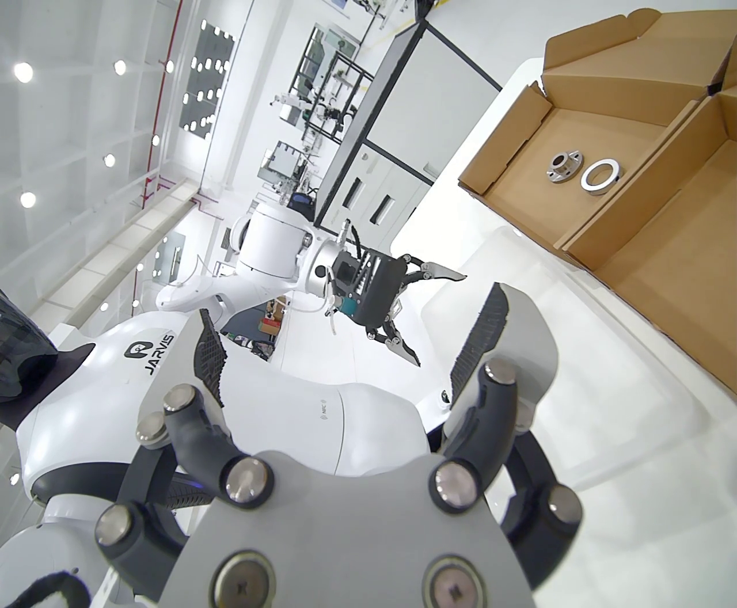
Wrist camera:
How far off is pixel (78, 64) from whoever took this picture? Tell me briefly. 10.9 feet from the camera.
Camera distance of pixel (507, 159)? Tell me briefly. Approximately 1.8 feet.
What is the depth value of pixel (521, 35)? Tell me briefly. Around 6.0 feet.
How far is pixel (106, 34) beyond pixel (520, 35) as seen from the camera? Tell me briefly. Close to 5.4 feet.
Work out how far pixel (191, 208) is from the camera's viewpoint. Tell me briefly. 19.7 feet.
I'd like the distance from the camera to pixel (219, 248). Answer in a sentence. Its depth is about 20.2 feet.
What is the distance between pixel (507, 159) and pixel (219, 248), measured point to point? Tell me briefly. Approximately 21.4 feet.
